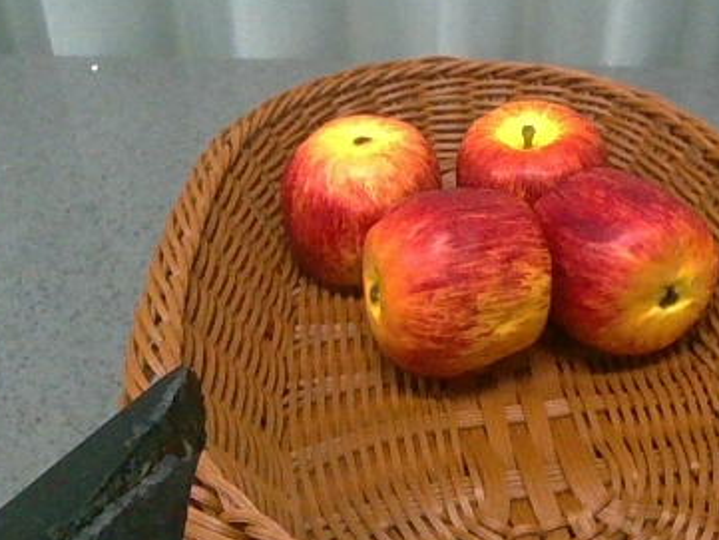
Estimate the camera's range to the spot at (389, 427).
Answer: 28.5 centimeters
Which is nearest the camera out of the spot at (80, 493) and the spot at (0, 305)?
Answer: the spot at (80, 493)
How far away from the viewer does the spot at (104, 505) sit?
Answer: 8.0 centimeters
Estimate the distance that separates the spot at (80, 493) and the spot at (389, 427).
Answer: 21.2 centimeters
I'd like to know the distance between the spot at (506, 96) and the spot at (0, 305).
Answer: 26.7 centimeters
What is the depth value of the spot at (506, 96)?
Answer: 42.1 centimeters
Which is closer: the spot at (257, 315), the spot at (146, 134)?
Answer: the spot at (257, 315)
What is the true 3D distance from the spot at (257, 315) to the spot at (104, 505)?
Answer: 23.9 centimeters
